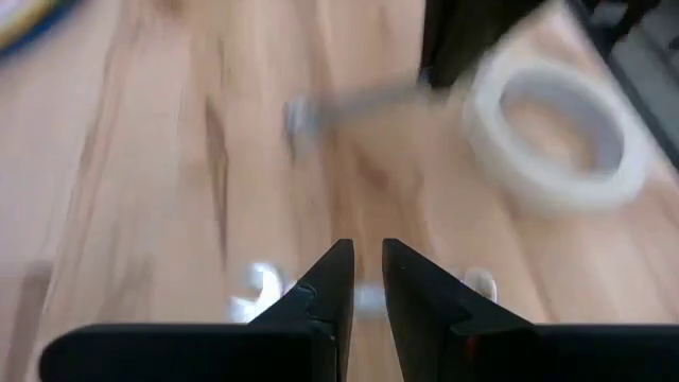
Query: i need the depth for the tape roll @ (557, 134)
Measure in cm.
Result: 23.2 centimetres
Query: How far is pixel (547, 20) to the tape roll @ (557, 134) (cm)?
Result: 13.3 centimetres
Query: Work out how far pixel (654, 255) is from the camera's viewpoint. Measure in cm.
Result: 19.7 centimetres
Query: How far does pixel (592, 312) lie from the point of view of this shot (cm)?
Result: 17.5 centimetres
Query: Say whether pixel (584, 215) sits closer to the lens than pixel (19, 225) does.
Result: No
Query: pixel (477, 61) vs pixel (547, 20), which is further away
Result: Pixel (547, 20)
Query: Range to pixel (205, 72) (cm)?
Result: 21.1 centimetres
